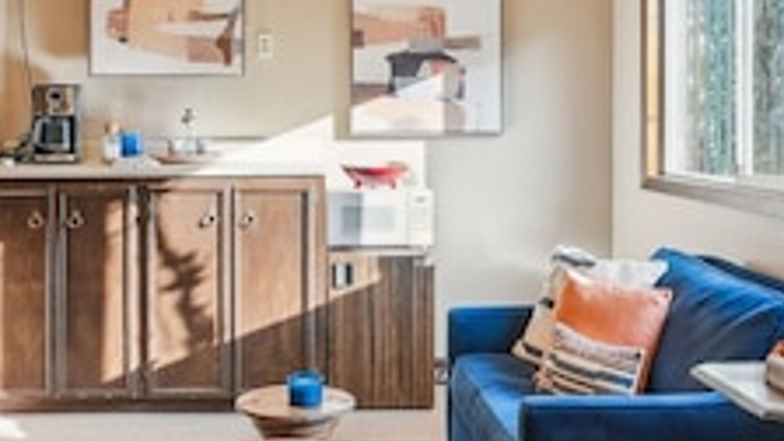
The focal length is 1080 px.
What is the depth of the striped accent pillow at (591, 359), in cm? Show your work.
Opposite edges: (538, 359), (641, 390)
True span ≈ 30.9 cm
Span in pixels = √((641 - 538)² + (390 - 359)²) = 108 px
Depth = focal length × true span / span in pixels = 1080 × 30.9 / 108 = 309.0 cm
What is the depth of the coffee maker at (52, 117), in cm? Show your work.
Opposite edges: (55, 82), (54, 160)
True span ≈ 36.4 cm
Span in pixels = √((55 - 54)² + (160 - 82)²) = 78 px
Depth = focal length × true span / span in pixels = 1080 × 36.4 / 78 = 504.0 cm
